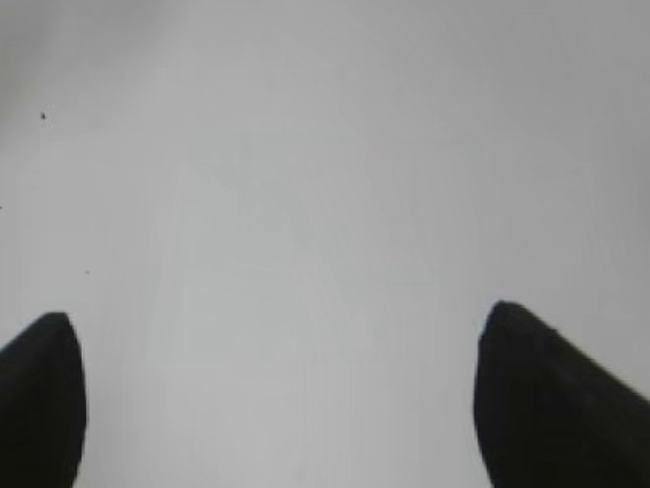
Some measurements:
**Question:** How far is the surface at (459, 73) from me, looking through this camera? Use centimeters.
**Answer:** around 46.5 cm

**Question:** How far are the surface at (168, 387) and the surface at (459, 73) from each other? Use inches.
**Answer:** around 10.1 in

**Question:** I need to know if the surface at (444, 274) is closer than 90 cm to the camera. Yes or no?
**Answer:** yes

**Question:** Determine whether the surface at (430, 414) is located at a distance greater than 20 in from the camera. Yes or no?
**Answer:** no

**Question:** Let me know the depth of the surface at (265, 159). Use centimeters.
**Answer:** around 42.9 cm

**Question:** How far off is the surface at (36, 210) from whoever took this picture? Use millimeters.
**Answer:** around 412 mm

